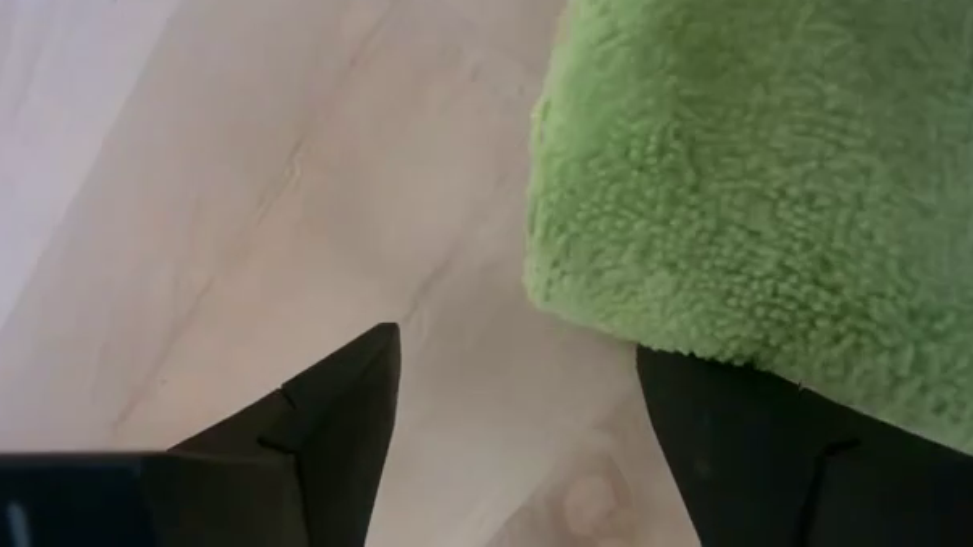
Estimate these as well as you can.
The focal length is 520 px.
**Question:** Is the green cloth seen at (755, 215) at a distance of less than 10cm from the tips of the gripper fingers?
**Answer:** yes

